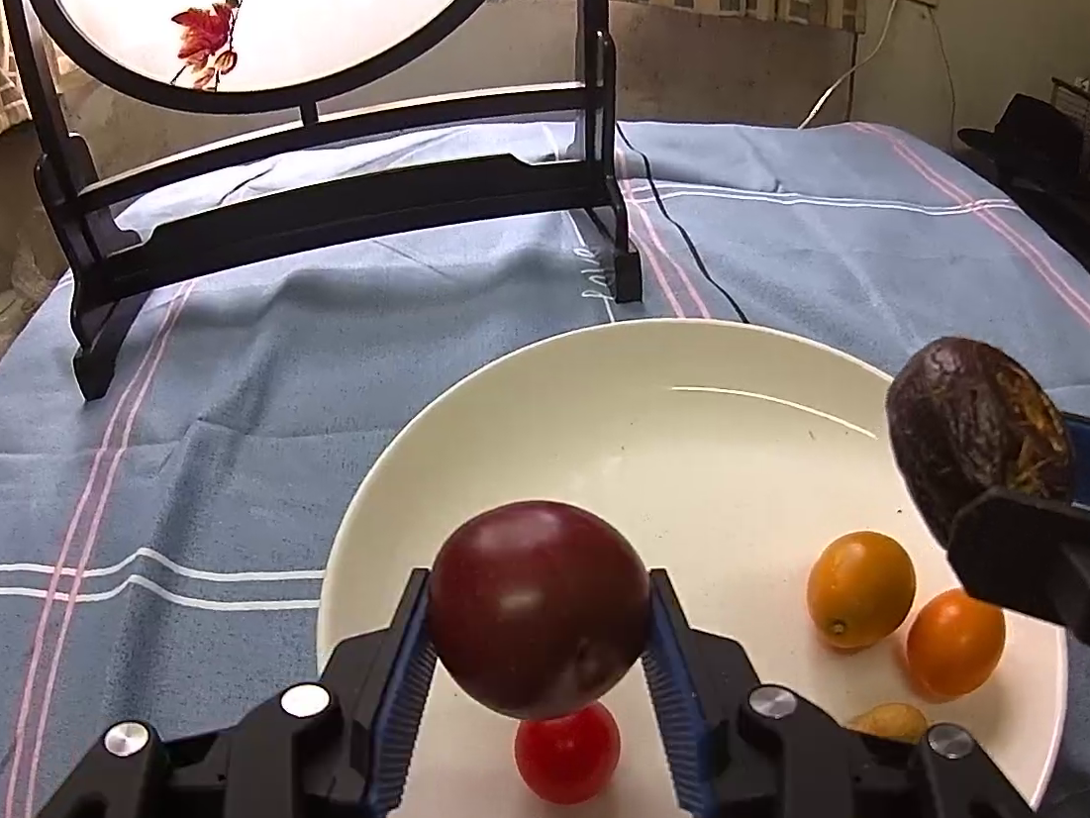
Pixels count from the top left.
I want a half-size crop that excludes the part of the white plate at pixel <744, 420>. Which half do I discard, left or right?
right
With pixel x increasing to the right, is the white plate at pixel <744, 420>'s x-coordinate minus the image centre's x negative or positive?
positive
